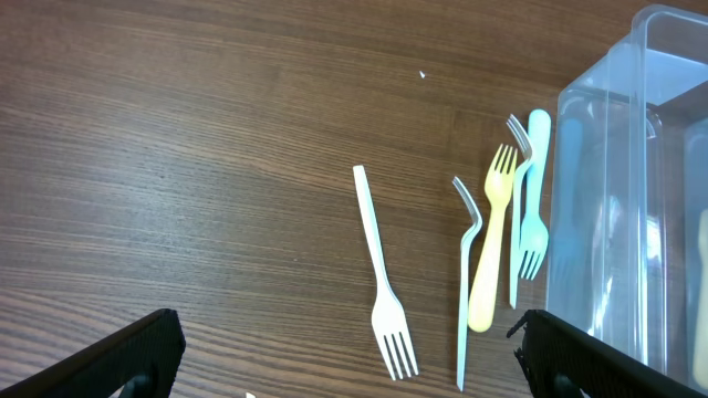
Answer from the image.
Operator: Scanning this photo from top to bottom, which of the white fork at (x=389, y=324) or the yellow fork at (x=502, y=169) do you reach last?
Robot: the white fork
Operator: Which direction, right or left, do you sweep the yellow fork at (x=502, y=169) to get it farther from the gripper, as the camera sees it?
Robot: right
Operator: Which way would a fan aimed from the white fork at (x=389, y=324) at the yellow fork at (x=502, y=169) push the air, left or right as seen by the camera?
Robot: right
